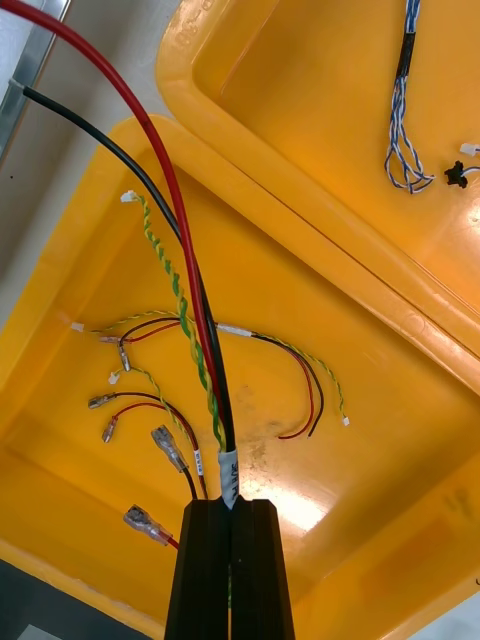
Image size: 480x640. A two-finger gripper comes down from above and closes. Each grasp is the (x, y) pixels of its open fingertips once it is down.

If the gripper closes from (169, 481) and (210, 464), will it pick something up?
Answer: Yes

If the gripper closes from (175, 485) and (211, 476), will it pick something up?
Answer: Yes

